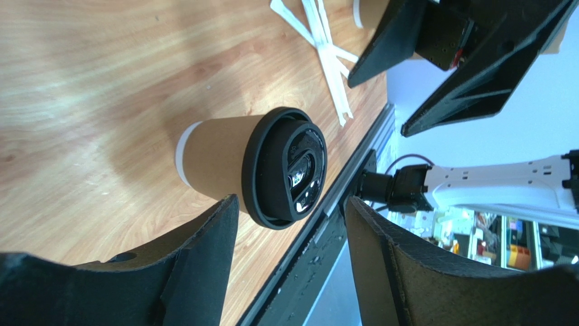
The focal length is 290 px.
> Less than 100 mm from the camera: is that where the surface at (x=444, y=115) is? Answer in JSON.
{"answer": false}
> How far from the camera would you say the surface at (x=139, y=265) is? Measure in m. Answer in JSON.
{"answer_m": 0.062}
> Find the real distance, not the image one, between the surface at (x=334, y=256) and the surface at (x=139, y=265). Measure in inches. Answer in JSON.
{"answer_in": 21.3}
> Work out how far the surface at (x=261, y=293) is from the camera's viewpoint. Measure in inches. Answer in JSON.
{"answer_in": 14.9}
